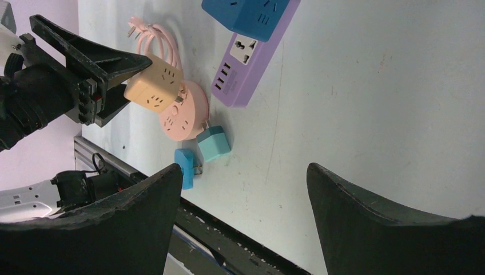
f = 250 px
Q: If the purple power strip at column 238, row 77 were exchanged with the beige cube socket at column 154, row 86, would the purple power strip at column 238, row 77 have to travel leftward in the camera's view?
A: yes
Q: Would a rightward swipe starting at the beige cube socket at column 154, row 86, as seen by the camera, head toward the purple power strip at column 238, row 77?
A: yes
